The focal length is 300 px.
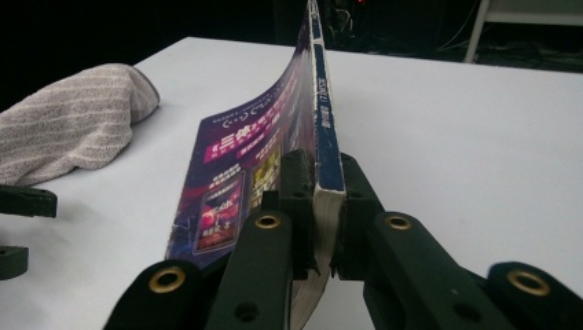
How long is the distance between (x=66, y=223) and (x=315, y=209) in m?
0.284

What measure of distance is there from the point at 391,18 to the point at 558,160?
67.42 inches

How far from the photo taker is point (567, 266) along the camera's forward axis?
18.0cm

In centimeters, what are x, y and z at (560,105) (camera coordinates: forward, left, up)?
(29.3, -26.6, 5.9)

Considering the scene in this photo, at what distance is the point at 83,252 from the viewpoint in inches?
9.44

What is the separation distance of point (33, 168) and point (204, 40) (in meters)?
0.391

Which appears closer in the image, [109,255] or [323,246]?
[323,246]

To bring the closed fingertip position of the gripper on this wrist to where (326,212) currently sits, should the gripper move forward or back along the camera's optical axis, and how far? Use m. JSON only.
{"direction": "back", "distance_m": 0.034}

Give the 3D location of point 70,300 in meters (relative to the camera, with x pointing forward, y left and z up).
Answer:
(0.210, 0.156, -0.096)

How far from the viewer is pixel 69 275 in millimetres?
225

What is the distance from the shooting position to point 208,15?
142.9 centimetres

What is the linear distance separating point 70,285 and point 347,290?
0.200 meters

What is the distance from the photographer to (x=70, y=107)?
29.9 centimetres

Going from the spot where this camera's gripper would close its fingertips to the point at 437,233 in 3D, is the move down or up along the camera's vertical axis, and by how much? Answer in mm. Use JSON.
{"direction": "down", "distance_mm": 41}

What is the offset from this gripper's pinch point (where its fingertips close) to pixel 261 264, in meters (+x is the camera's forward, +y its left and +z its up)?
(-0.054, 0.015, -0.013)

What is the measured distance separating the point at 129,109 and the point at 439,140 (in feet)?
1.055

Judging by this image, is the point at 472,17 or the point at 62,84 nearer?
the point at 62,84

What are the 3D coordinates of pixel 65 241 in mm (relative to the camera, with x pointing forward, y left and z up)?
(252, 192, -65)

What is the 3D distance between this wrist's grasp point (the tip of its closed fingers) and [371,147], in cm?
18.5

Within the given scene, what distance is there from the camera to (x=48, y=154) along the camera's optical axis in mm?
311

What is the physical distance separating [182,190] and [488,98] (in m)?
0.330

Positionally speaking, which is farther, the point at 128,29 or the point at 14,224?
the point at 128,29

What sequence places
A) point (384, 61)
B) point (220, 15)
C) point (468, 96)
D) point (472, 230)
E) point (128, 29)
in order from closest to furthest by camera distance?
point (472, 230), point (468, 96), point (384, 61), point (128, 29), point (220, 15)

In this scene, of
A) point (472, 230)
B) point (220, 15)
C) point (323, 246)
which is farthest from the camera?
point (220, 15)

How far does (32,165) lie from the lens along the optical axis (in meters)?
0.303

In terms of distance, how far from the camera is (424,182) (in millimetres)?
244

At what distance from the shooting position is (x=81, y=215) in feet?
0.892
